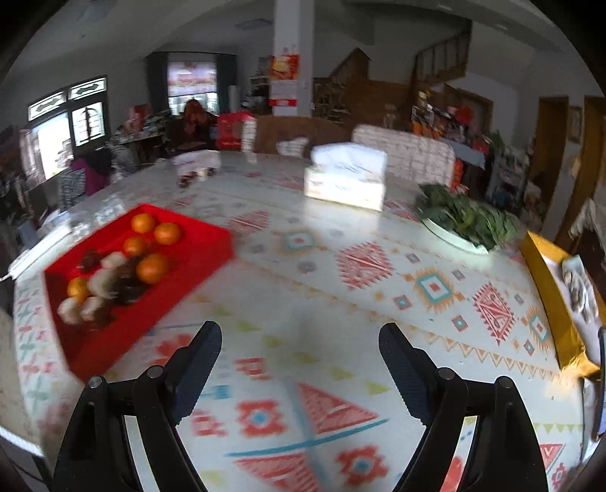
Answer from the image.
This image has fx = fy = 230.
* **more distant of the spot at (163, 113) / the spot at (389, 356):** The spot at (163, 113).
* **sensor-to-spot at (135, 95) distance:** 3.12 m.
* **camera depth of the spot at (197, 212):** 0.38 m.
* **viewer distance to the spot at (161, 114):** 2.93 m.
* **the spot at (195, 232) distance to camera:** 0.29 m.
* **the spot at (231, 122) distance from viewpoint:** 2.40 m.
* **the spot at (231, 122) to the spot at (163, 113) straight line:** 1.87 m.
